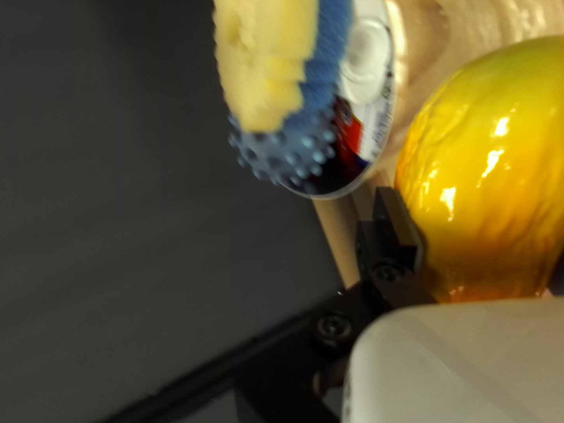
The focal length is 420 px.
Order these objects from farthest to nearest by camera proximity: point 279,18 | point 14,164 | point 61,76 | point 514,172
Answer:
point 61,76 > point 14,164 > point 279,18 > point 514,172

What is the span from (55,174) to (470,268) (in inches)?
18.31

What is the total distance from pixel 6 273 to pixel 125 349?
14.5cm

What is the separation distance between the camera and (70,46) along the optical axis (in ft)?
1.628

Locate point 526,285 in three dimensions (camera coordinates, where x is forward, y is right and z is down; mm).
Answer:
(128, 78, 23)

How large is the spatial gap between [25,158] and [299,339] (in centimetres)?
46.3

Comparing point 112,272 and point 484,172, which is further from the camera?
point 112,272

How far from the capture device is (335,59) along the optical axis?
0.766 ft

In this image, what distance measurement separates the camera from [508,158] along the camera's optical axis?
112mm

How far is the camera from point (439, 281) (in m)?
0.131

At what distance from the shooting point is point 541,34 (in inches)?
12.05

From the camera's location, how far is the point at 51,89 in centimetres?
48.1

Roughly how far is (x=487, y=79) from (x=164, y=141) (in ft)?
1.521

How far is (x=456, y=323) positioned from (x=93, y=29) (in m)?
0.560

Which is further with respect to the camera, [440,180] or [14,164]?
[14,164]

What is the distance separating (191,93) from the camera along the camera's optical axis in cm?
55.5

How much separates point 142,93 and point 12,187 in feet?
0.588

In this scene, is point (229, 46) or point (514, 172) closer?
point (514, 172)

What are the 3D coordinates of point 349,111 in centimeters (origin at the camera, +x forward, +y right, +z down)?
(27.9, 4.6, -6.7)

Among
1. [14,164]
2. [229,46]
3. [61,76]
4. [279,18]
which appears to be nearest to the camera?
[279,18]

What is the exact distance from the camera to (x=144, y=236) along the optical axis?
50.6 centimetres

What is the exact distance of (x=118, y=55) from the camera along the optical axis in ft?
1.704

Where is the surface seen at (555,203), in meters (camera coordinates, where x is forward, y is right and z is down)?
(0.115, 0.078, -0.002)
